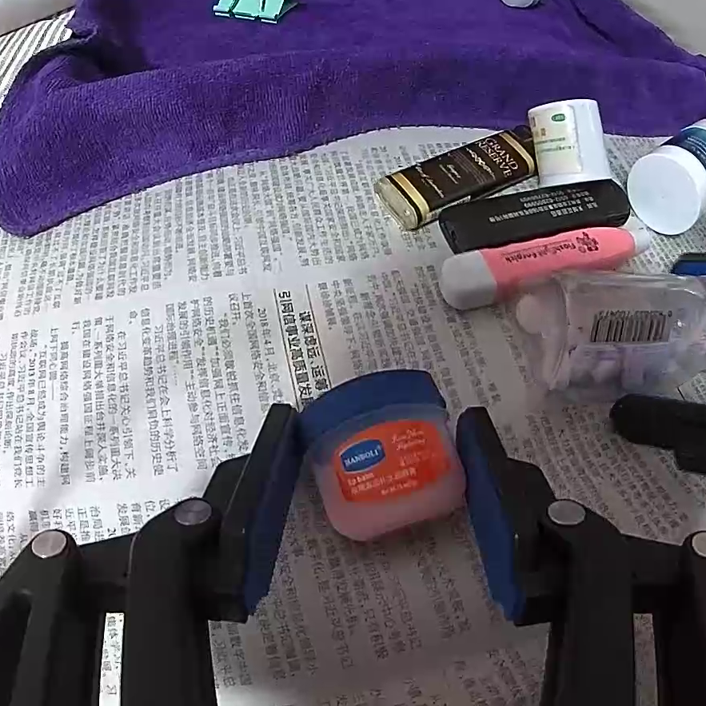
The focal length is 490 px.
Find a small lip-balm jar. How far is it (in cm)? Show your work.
Location: (378, 438)
Edges: (314, 474), (450, 430)
Apparent span = √((450 − 314)² + (474 − 430)²) = 143 px
Real span ≈ 3.2 cm
Depth = focal length × real span / apparent span = 490 × 3.2 / 143 = 11.0 cm
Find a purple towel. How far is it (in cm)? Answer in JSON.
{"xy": [161, 88], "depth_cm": 14.8}
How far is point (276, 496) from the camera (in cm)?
9.0
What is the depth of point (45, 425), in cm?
11.2
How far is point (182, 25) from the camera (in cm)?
23.0
